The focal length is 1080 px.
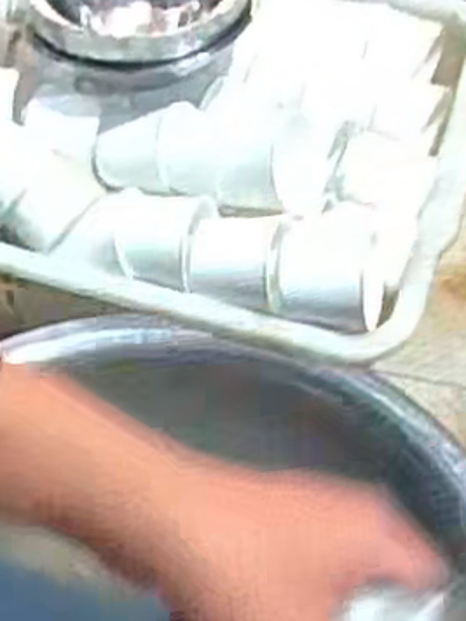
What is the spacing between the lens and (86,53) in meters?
0.779

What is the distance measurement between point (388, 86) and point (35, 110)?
0.282m

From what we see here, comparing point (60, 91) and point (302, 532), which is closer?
point (302, 532)

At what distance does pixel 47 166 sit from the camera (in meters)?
0.807

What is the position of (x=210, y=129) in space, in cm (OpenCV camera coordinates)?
(-1.7, -13.2, 82.6)

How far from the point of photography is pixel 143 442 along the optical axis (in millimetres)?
346

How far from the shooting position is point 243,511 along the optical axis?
365mm

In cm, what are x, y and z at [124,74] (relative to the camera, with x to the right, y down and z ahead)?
(-7.8, -16.8, 80.7)

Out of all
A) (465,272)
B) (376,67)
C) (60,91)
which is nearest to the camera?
(60,91)

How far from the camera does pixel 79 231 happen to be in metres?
0.786

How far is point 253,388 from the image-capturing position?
2.440 feet

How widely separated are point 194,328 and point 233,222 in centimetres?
8.0

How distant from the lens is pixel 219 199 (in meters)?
0.777

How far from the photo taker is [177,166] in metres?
0.816

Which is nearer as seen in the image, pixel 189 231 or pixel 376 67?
pixel 189 231

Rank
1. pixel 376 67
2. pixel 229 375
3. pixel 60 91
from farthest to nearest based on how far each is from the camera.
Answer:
pixel 376 67 > pixel 60 91 > pixel 229 375

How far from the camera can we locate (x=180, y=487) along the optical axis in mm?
353

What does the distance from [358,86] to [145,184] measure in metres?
0.196

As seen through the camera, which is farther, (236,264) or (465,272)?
(465,272)

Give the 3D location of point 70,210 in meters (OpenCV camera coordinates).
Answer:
(-0.118, -0.071, 0.801)

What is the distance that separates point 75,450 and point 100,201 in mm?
477

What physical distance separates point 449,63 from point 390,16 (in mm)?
76

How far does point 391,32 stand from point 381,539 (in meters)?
0.648
